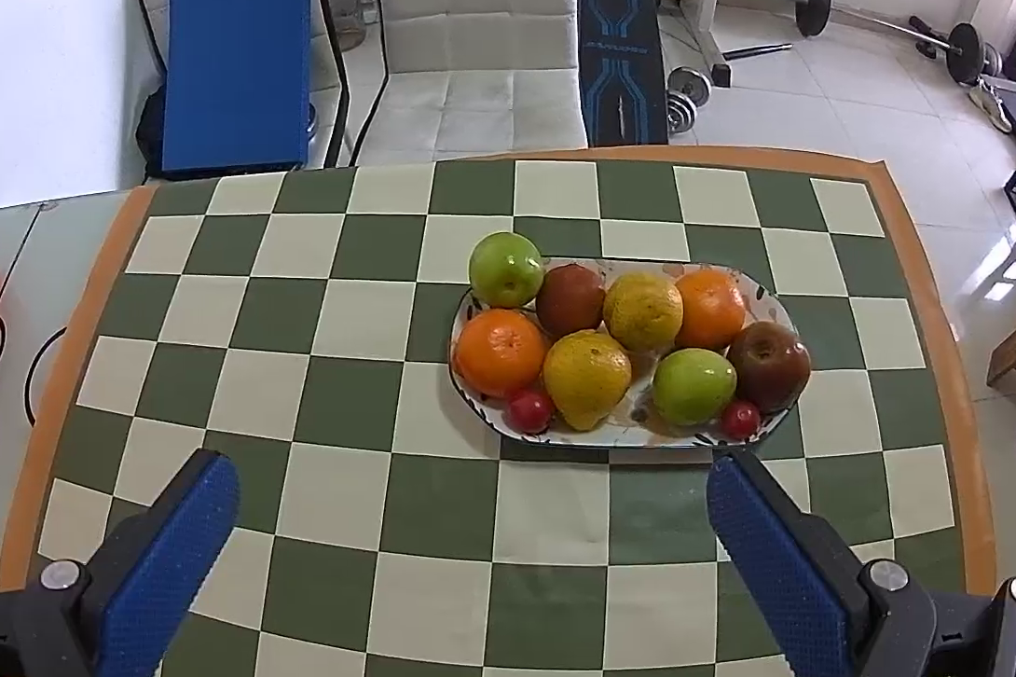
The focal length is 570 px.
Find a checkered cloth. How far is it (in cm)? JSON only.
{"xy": [372, 585], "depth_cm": 35.6}
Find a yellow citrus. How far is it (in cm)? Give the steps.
Pixel: (642, 312)
Endpoints: (643, 270), (643, 353)
Size in the image = 353 - 270 = 83 px
Actual size ≈ 5.8 cm
Depth = focal length · actual size / size in the image = 570 · 5.8 / 83 = 39.8 cm
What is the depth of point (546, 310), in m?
0.42
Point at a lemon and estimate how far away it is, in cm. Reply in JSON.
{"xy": [584, 378], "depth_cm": 36.7}
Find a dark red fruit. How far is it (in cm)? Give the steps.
Pixel: (571, 297)
Endpoints: (535, 309), (604, 288)
Size in the image = √((604 - 535)² + (309 - 288)²) = 72 px
Actual size ≈ 5.3 cm
Depth = focal length · actual size / size in the image = 570 · 5.3 / 72 = 42.0 cm
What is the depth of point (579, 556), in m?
0.36
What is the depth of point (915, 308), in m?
0.44
